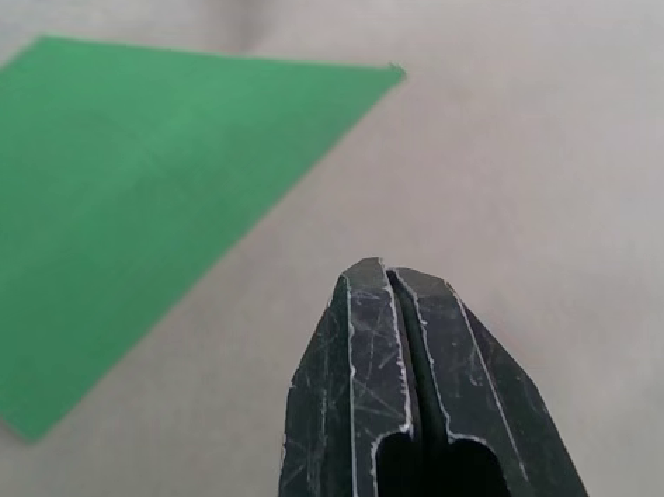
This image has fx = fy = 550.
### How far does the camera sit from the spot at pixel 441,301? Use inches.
Depth: 2.9 inches.

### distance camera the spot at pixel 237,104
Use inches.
6.7 inches.

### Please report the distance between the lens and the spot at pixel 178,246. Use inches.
Its depth is about 6.0 inches.

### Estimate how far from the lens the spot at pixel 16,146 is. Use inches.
About 7.2 inches.

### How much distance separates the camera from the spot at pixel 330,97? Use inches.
Estimated at 6.5 inches.

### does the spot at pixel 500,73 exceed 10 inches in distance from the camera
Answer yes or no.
no

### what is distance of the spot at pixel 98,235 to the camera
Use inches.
Roughly 6.2 inches from the viewpoint.

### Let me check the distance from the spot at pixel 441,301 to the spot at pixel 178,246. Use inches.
Around 3.8 inches, point to point.

